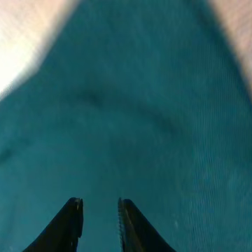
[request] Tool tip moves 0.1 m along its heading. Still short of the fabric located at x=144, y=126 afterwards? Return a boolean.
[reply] false
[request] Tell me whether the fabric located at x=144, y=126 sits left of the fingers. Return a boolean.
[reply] false
